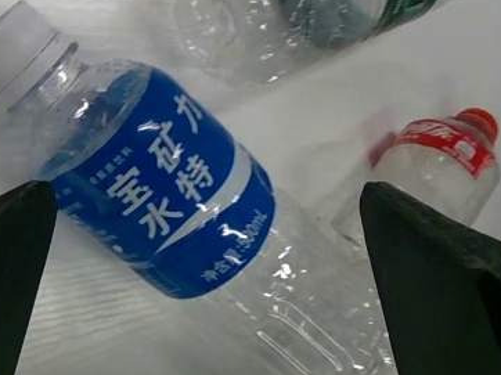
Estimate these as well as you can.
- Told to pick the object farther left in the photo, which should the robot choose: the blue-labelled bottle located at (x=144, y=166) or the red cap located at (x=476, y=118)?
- the blue-labelled bottle
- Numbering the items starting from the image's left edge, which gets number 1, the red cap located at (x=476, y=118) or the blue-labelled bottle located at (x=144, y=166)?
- the blue-labelled bottle
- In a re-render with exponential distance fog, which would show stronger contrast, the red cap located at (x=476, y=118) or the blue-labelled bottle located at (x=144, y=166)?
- the blue-labelled bottle
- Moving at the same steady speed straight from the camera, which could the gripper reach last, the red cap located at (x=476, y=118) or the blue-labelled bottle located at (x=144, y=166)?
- the red cap
